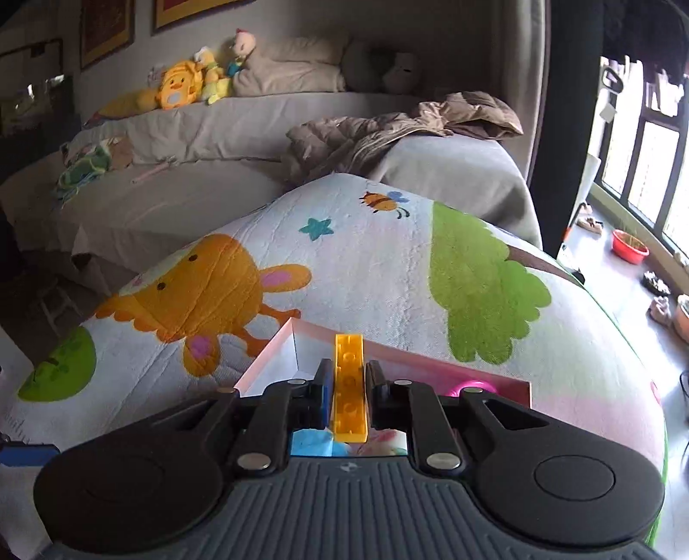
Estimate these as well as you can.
Q: Give a pixel on a grey sofa, and its distance along the optical axis in cm.
A: (207, 129), 119.4 cm
Q: Using depth, how far is pixel (538, 212) from pixel (541, 219)?
A: 3.6 cm
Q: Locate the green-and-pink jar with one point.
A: not in this picture
Q: Does the gap between the lens and pixel (596, 134) exceed 500 cm? Answer yes or no.
A: no
